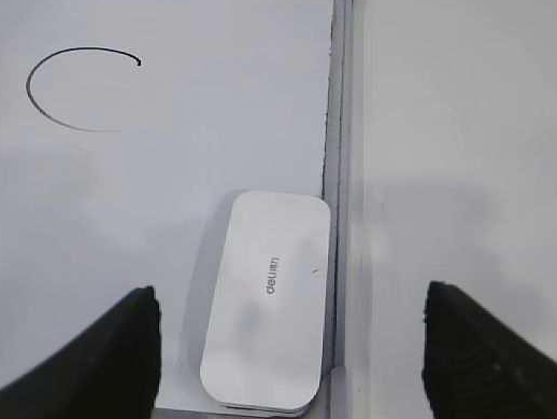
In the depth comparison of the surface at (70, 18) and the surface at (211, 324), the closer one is the surface at (211, 324).
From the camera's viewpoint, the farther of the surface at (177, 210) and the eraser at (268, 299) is the surface at (177, 210).
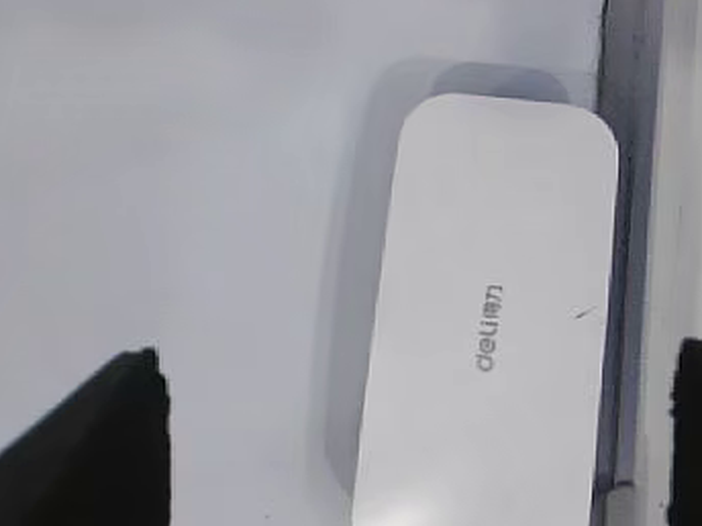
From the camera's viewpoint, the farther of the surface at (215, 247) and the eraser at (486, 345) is the surface at (215, 247).
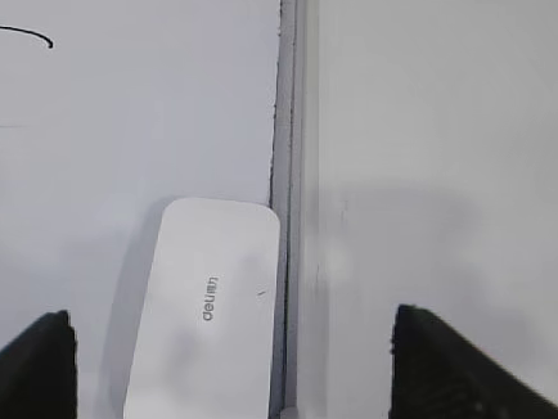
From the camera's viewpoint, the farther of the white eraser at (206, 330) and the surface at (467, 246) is the surface at (467, 246).
